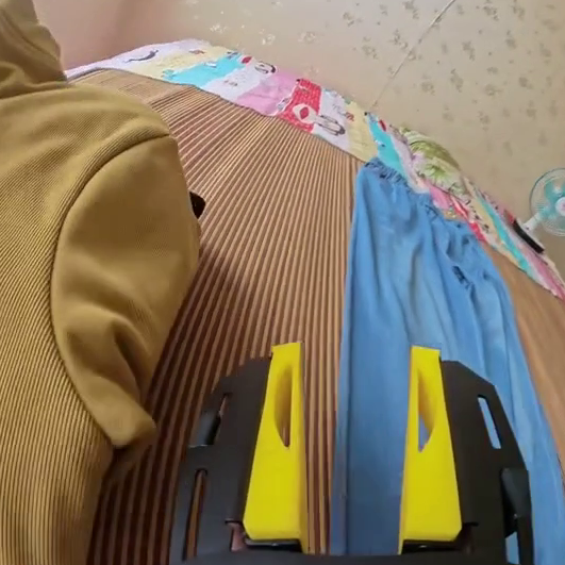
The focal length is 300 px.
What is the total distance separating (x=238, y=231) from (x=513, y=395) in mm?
485

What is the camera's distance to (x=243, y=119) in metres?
0.66

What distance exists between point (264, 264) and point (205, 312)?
0.10 meters

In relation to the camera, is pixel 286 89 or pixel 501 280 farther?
pixel 286 89

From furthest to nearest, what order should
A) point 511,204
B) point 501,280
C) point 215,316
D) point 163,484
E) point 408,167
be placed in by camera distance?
point 511,204, point 408,167, point 501,280, point 215,316, point 163,484

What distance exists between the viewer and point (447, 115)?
1272 mm

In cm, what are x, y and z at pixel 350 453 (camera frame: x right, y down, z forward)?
(5.7, 15.3, 23.5)

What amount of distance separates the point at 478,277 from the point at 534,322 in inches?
11.35

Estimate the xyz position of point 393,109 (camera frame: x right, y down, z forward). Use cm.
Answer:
(48.1, -88.4, 132.4)

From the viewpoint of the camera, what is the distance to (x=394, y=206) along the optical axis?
60.3 cm

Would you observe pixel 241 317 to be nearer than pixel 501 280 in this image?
Yes

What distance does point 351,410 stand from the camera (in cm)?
26.6

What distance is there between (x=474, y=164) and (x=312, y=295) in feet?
5.14

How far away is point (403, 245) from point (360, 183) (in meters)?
0.18

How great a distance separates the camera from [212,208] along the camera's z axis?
40.0cm

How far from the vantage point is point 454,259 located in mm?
589

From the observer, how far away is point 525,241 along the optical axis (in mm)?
1241

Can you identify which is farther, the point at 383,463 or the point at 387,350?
the point at 387,350

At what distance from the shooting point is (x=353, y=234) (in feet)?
1.56

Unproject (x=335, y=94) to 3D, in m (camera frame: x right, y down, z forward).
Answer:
(0.197, -0.911, 1.315)

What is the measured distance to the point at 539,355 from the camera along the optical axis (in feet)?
1.74

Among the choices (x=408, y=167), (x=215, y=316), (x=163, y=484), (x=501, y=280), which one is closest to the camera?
(x=163, y=484)

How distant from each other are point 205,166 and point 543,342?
2.884 feet
